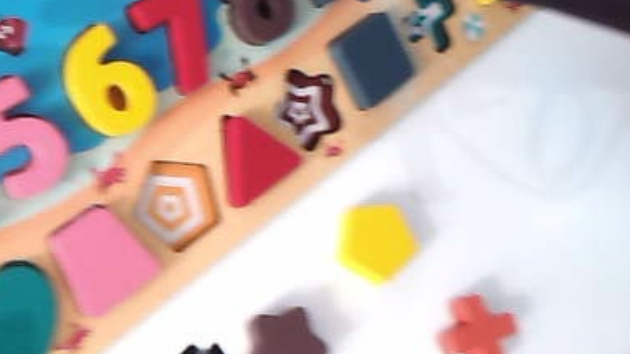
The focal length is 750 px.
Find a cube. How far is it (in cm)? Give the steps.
Pixel: (372, 57)
Endpoints: (355, 26), (391, 95)
Span in the image = √((391 - 355)² + (95 - 26)²) = 78 px
Real span ≈ 2.9 cm
Distance = focal length × real span / span in the image = 750 × 2.9 / 78 = 27.9 cm
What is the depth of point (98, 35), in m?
0.227
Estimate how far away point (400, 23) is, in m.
0.289
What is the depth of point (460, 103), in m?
0.304
